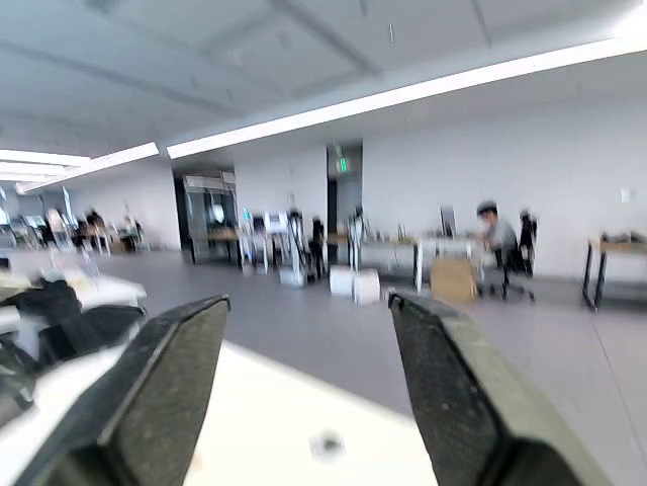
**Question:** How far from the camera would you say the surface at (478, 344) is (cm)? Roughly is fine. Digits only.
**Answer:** 7

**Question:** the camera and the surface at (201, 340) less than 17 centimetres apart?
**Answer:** yes

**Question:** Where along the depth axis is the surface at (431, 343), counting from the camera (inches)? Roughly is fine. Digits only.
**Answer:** 3

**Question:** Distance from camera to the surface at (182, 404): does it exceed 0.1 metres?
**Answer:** no

